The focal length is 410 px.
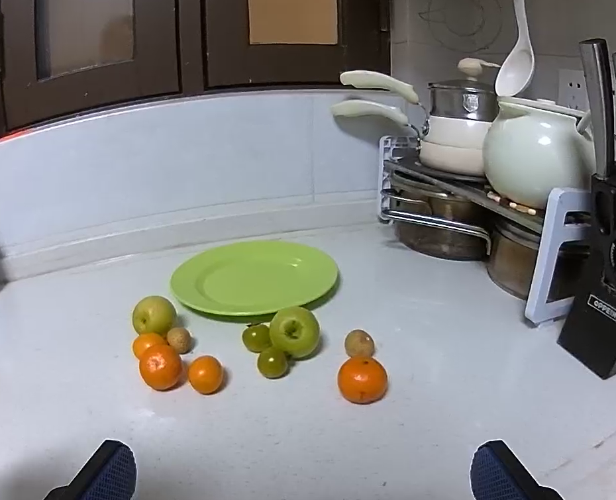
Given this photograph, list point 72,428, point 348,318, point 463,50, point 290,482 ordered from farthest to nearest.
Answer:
point 463,50 → point 348,318 → point 72,428 → point 290,482

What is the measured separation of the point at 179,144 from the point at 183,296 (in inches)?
11.45

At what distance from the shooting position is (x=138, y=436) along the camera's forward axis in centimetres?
29.1

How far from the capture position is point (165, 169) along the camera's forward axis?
0.65 meters

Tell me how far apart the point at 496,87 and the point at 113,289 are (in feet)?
2.07

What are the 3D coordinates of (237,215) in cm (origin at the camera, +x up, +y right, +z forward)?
(6.1, -12.1, 69.9)

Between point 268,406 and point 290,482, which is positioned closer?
point 290,482

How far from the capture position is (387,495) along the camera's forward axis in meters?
0.24

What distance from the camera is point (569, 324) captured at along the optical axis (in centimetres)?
38.5

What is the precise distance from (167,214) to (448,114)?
484 millimetres

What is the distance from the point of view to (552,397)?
0.32 meters

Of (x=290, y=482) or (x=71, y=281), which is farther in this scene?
(x=71, y=281)

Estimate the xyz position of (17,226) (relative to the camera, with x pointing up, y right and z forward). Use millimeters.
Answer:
(65, -506, 588)

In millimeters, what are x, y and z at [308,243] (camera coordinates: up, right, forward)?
(11, 2, 683)

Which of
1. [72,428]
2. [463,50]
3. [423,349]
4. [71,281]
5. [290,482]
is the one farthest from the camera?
[463,50]

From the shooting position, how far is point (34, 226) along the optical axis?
0.60m

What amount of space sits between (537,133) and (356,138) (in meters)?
0.38

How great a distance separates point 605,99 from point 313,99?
19.22 inches

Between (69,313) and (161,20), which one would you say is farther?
(161,20)

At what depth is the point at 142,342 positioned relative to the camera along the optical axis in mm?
375

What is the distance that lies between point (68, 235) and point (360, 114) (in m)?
0.54

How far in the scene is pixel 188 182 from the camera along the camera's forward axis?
667 millimetres

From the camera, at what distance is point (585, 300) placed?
1.206ft
